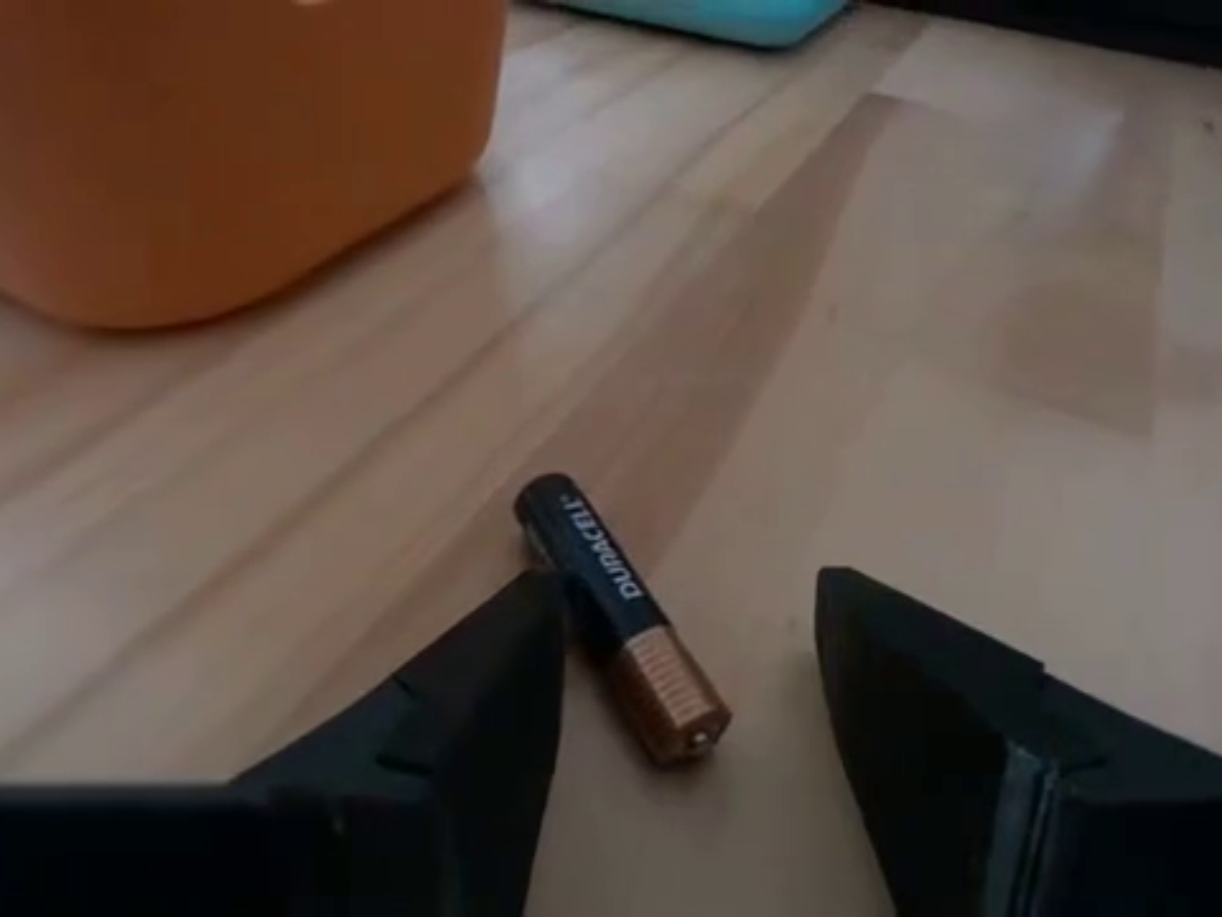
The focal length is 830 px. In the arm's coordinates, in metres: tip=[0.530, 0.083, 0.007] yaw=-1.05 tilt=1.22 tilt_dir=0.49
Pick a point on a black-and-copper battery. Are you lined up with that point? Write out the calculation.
Black-and-copper battery: at (622, 620)
Where the gripper would land if lowered vertically: (674, 620)
Gap right in the picture: about -0.008 m
Gap up in the picture: about -0.007 m
Picture right, in the arm's axes = (cos(yaw), sin(yaw)) = (cos(-1.05), sin(-1.05)) = (0.498, -0.867)
Picture up, in the arm's axes = (-sin(yaw), cos(yaw)) = (0.867, 0.498)
Move = gap right * picture right + gap up * picture up = -0.008 * (0.498, -0.867) + (-0.007) * (0.867, 0.498) = (-0.010, 0.003) m
New position = tip + move = (0.530, 0.083) + (-0.010, 0.003) = (0.520, 0.086) m
Length of the move = sqrt((-0.010)^2 + 0.003^2) = 0.010 m
Lined up (within 0.02 m)? 0.010 < 0.02, so yes
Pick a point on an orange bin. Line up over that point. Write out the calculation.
Orange bin: at (138, 128)
Where the gripper would land if lowered vertically: (674, 620)
Gap right in the picture: about -0.082 m
Gap up in the picture: about 0.053 m
Picture right, in the arm's axes = (cos(yaw), sin(yaw)) = (cos(-1.05), sin(-1.05)) = (0.498, -0.867)
Picture up, in the arm's axes = (-sin(yaw), cos(yaw)) = (0.867, 0.498)
Move = gap right * picture right + gap up * picture up = -0.082 * (0.498, -0.867) + 0.053 * (0.867, 0.498) = (0.005, 0.097) m
New position = tip + move = (0.530, 0.083) + (0.005, 0.097) = (0.535, 0.180) m
Length of the move = sqrt(0.005^2 + 0.097^2) = 0.097 m
Lined up to begin with (within 0.02 m)? 0.097 >= 0.02, so no
